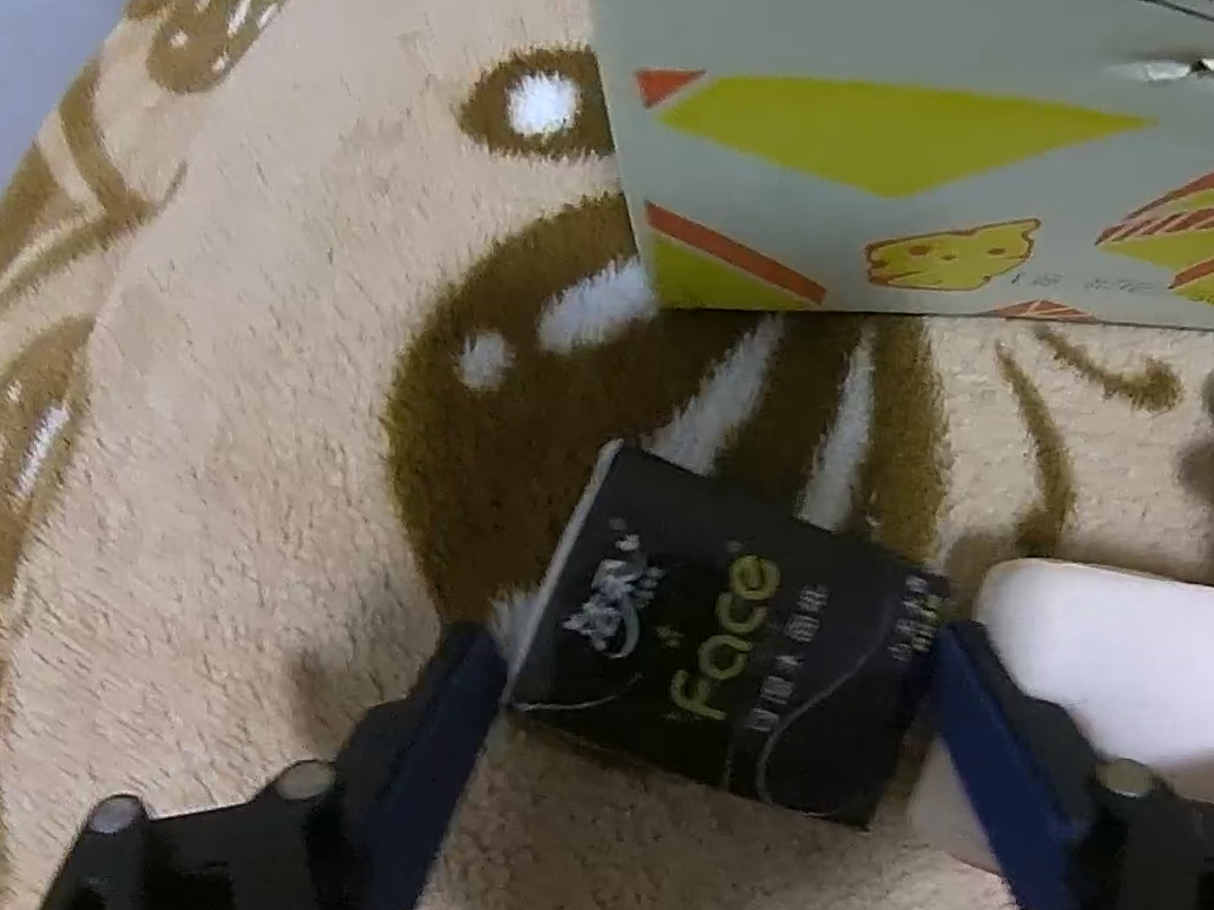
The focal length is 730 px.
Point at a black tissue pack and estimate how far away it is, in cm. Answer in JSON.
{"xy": [725, 677], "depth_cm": 10.8}
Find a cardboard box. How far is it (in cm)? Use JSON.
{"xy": [960, 147], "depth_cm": 8.1}
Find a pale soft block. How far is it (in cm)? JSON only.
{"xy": [1194, 712], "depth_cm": 8.4}
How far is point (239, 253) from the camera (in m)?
0.15
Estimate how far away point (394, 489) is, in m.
0.13
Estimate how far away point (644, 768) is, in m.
0.12
